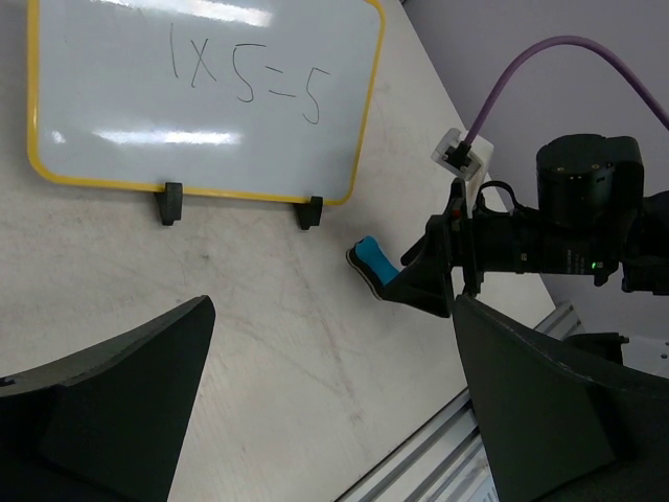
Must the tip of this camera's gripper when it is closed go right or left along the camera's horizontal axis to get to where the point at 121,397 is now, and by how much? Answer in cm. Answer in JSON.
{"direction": "left", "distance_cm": 4.5}

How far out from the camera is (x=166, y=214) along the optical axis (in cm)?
33.1

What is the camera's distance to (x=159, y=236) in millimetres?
344

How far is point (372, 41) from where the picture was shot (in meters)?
0.41

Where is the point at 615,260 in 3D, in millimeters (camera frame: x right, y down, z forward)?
(219, 3, 319)

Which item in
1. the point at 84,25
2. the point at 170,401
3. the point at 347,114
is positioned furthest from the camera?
the point at 347,114

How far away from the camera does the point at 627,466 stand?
6.3 cm

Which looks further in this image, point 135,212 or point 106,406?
point 135,212

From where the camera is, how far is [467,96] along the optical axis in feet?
2.72

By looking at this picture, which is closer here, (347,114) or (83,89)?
(83,89)

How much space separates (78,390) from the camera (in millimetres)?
73

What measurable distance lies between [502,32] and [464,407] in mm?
673

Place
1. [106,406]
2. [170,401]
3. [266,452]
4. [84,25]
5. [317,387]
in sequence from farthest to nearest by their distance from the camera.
[317,387]
[266,452]
[84,25]
[170,401]
[106,406]

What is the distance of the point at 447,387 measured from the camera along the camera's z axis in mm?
487

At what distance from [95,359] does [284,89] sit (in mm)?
336

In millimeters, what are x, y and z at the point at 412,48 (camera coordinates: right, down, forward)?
(143, -397, 775)

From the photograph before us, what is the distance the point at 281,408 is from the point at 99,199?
0.23 meters

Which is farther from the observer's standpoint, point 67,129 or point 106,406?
point 67,129

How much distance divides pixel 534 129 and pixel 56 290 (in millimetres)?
780

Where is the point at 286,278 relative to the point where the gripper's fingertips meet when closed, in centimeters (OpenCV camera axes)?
(-4.8, 0.4, 25.8)

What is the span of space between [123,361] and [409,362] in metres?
0.41

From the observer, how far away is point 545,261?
345 mm

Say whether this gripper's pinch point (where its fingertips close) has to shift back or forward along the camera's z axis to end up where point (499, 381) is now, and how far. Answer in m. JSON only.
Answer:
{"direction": "back", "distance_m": 0.041}

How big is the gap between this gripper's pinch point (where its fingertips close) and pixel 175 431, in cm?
6.4

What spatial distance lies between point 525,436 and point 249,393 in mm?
283

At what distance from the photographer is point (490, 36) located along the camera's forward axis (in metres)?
0.77

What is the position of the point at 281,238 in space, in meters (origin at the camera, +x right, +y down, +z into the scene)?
(-0.056, -0.019, 0.421)
